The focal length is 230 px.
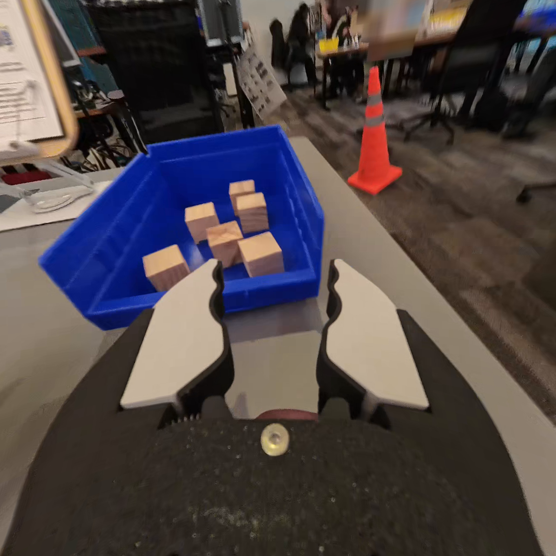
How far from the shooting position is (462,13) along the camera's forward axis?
1.888 meters

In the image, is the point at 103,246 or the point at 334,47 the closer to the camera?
the point at 103,246

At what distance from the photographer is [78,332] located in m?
0.252

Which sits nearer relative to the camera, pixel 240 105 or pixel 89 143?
pixel 240 105

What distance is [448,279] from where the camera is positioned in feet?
3.707

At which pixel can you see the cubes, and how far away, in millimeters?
(261,254), 243 millimeters

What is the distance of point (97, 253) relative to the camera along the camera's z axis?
222mm

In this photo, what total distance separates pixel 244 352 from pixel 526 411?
20.8 cm

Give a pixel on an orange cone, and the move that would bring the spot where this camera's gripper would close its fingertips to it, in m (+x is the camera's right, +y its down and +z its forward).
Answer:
(374, 141), offset (0.654, -0.912, 1.431)

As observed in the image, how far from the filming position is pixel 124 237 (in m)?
0.262

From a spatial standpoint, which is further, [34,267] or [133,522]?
[34,267]

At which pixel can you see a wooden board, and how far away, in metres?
[67,122], 0.345 metres

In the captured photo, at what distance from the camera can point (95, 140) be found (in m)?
2.441

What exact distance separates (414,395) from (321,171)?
1.570 ft

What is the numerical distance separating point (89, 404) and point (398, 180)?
2.208 metres

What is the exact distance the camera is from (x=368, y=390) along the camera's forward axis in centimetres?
6.2

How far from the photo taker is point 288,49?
4.794m

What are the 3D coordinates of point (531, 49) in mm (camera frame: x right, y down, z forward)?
(3984, -3597, 3670)

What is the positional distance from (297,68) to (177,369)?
6.700 metres

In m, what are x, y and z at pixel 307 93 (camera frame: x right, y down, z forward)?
(0.613, -3.814, 4.819)
